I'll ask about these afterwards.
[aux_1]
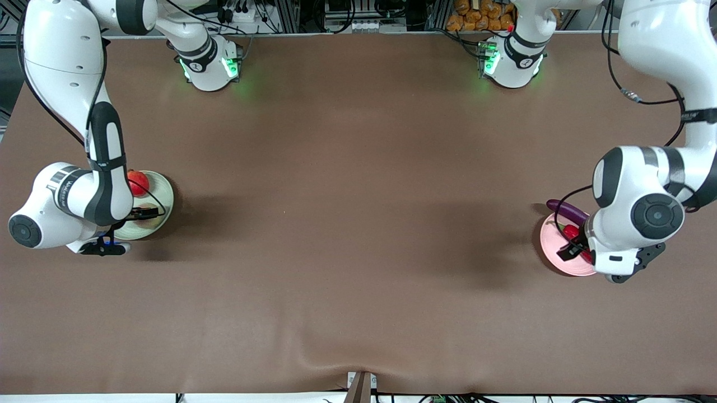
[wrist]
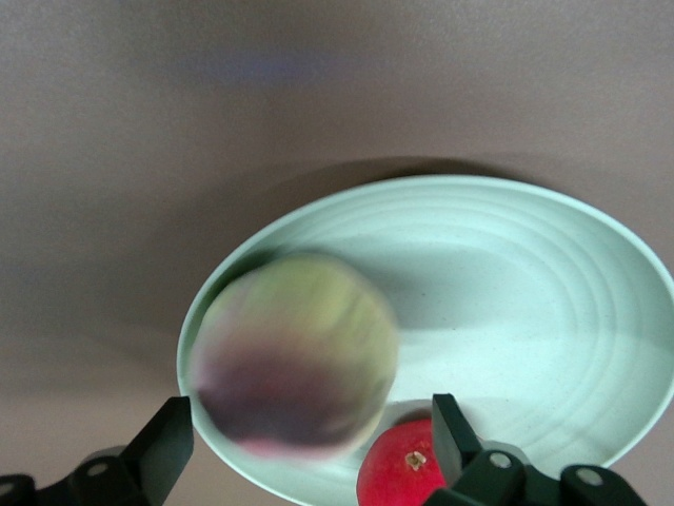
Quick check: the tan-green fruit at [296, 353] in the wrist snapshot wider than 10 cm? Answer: no
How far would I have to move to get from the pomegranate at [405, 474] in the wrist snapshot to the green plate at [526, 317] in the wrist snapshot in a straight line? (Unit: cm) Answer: 9.3
